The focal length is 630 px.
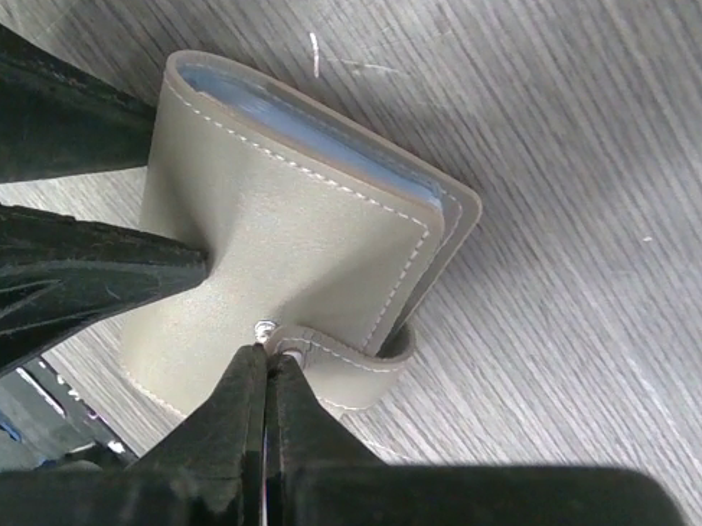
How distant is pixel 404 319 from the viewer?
0.15 meters

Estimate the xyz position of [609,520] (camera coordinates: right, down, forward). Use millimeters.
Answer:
(14, 14, 34)

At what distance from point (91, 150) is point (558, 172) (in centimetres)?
10.9

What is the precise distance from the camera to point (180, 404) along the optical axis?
0.569ft

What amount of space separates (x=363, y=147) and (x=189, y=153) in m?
0.04

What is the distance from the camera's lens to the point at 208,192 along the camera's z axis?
0.14m

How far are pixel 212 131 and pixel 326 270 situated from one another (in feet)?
0.13

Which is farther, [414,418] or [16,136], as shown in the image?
[414,418]

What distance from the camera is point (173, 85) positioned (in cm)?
13.4

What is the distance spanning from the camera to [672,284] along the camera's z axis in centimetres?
14.8

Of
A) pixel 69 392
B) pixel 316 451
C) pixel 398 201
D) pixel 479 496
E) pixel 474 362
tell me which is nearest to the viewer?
pixel 479 496

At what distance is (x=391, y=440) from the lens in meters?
0.20

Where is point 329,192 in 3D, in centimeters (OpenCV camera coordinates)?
(-0.5, -1.4, 12.8)

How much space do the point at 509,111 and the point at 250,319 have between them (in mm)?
75

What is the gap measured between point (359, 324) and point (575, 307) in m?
0.06

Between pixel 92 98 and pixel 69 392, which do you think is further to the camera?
pixel 69 392

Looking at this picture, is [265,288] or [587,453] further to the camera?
[587,453]

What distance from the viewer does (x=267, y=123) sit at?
0.13m

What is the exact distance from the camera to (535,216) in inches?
5.84

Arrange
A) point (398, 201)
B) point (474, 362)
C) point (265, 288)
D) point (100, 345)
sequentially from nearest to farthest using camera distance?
point (398, 201) < point (265, 288) < point (474, 362) < point (100, 345)

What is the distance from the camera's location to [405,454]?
0.21 metres

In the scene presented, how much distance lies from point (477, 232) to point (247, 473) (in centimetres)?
9.6

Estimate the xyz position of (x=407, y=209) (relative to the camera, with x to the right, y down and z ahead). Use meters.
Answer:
(0.011, -0.010, 0.126)
